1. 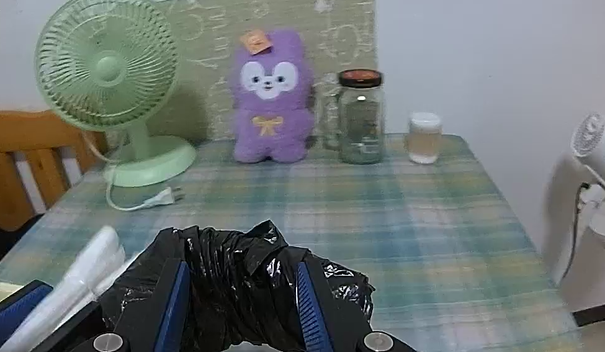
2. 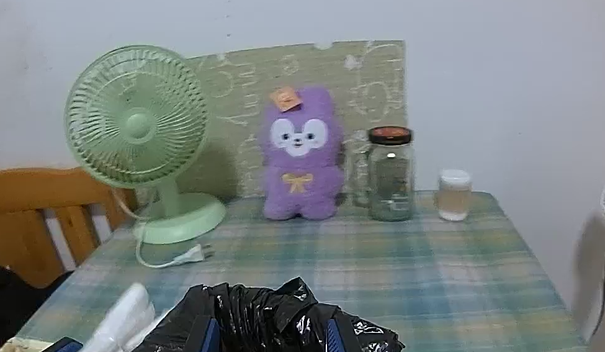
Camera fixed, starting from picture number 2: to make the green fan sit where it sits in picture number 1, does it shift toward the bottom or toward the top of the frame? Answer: toward the top
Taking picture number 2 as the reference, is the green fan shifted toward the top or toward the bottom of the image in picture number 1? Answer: toward the top
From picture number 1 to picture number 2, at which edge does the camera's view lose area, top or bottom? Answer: bottom
